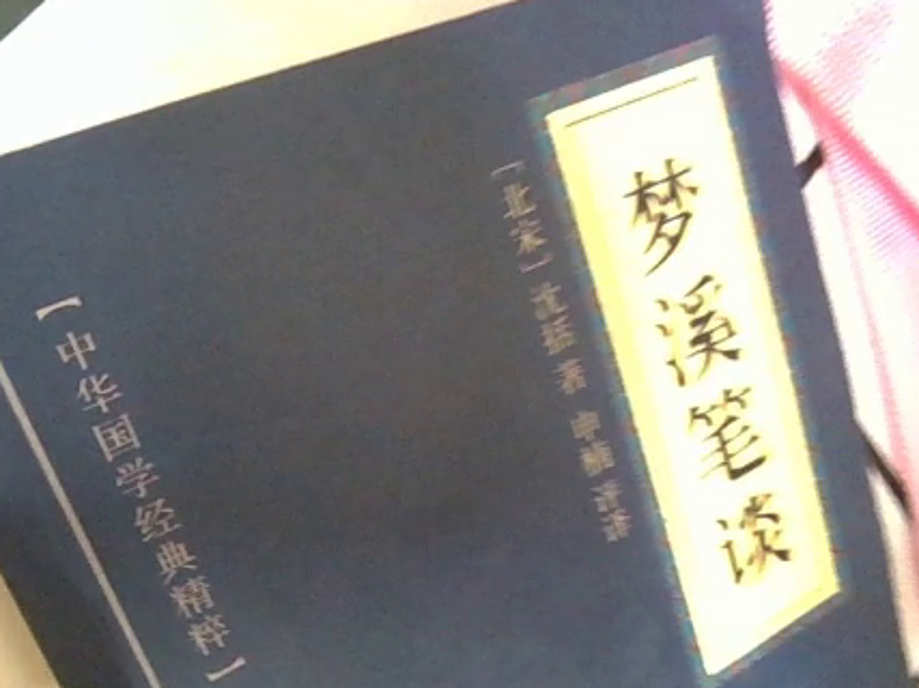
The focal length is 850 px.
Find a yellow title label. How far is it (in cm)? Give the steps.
Location: (707, 368)
Opposite edges: (628, 85), (774, 634)
Apparent span = √((774 − 628)² + (634 − 85)²) = 568 px
Real span ≈ 9.2 cm
Depth = focal length × real span / apparent span = 850 × 9.2 / 568 = 13.8 cm
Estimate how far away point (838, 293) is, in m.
0.157
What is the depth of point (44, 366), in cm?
9.3
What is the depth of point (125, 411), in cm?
9.7
